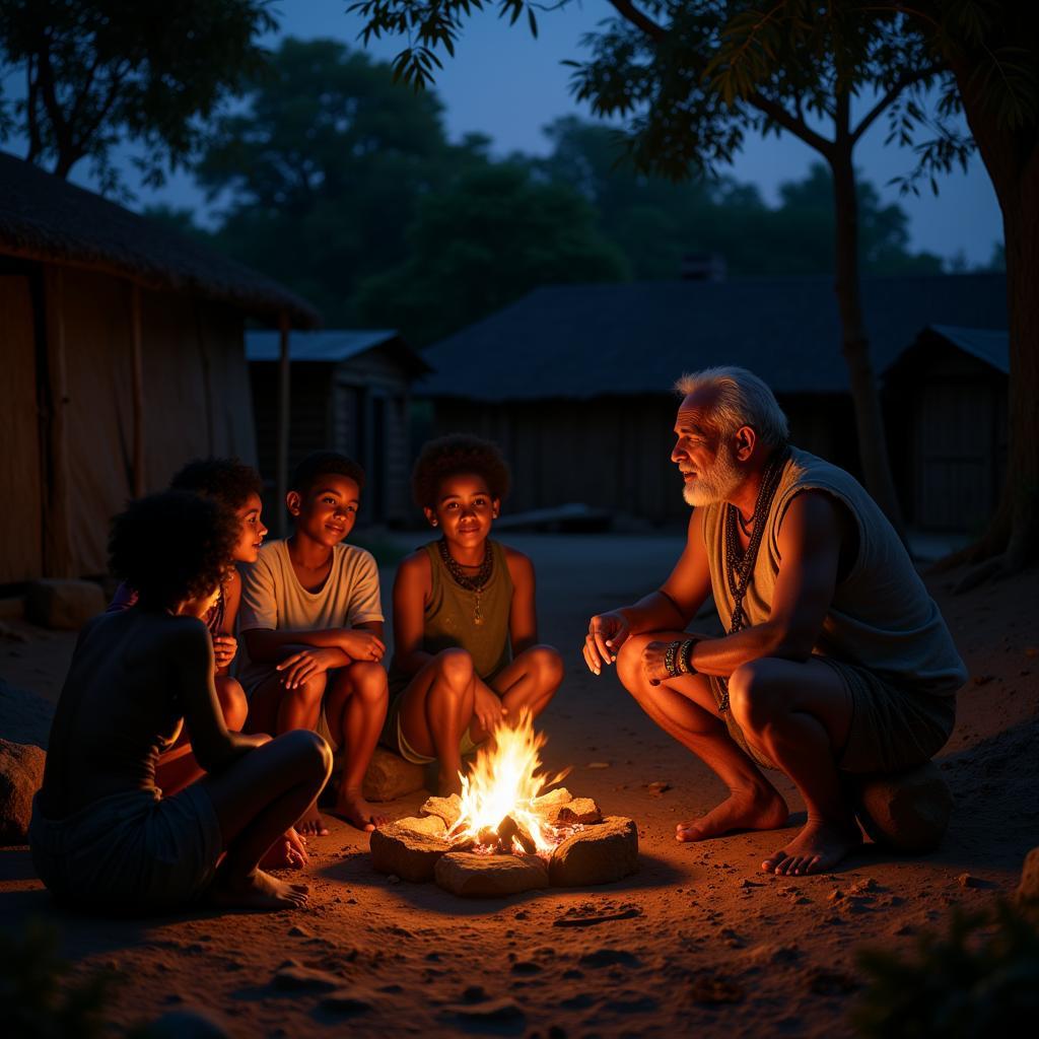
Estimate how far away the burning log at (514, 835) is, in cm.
395.5
